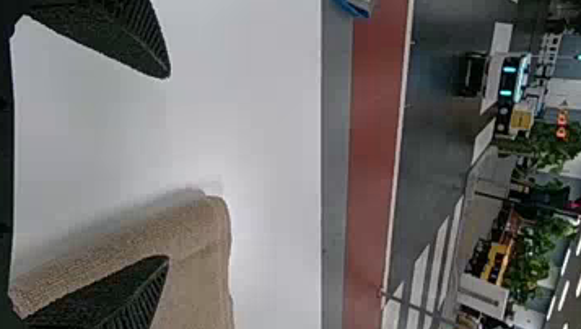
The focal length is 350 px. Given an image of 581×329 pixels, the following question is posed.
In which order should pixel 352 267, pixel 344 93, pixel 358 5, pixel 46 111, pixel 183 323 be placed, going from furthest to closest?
pixel 352 267 → pixel 344 93 → pixel 358 5 → pixel 183 323 → pixel 46 111

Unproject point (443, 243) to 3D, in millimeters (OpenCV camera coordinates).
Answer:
(2329, 1203, 5222)

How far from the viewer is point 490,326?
7.65 m

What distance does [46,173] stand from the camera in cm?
23.9

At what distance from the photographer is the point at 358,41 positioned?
83.34 inches

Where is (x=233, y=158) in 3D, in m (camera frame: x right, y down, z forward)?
(-0.058, -0.006, 0.370)

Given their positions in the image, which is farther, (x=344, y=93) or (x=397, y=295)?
(x=397, y=295)

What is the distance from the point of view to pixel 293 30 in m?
0.40

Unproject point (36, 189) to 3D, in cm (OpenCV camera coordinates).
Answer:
(-16.5, 1.7, 23.7)

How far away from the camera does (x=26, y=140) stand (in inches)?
8.96

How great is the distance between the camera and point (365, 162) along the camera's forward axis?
2.52 m

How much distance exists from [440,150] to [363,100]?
2191 millimetres

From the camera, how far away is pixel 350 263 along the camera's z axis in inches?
105.85

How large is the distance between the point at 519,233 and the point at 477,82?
6761 mm

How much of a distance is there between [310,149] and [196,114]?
0.19 metres

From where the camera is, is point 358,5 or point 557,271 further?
point 557,271

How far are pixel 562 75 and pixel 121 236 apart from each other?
14252 mm

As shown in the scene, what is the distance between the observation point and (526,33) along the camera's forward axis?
7809 millimetres

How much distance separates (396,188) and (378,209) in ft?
1.14

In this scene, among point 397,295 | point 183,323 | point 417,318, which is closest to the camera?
point 183,323

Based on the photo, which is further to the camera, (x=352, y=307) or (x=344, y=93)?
(x=352, y=307)

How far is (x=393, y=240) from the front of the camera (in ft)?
10.98

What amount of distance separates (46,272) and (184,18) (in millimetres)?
215
